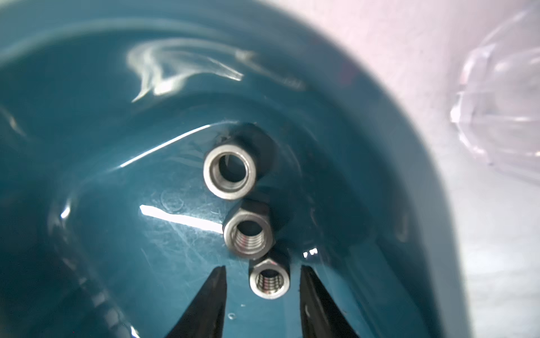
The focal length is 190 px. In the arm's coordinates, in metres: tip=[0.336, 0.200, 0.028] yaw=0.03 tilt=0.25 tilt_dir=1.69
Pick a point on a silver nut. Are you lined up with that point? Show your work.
Silver nut: pixel (269, 281)
Going straight down, the gripper lands at: (267, 274)
Offset right in the image ~ 0.001 m
Offset up in the image ~ -0.004 m
Image right, in the arm's axes = (cos(yaw), sin(yaw)) = (cos(0.03), sin(0.03)) = (1.000, 0.030)
Image up, in the arm's axes = (-sin(yaw), cos(yaw)) = (-0.030, 1.000)
Move = offset right * image right + offset up * image up = 0.001 * (1.000, 0.030) + (-0.004) * (-0.030, 1.000) = (0.001, -0.004) m
Goal = tip + move = (0.336, 0.200) + (0.001, -0.004) = (0.337, 0.196) m
Length of the move = sqrt(0.001**2 + (-0.004)**2) = 0.004 m
Lined up (within 0.02 m)? 0.004 < 0.02, so yes
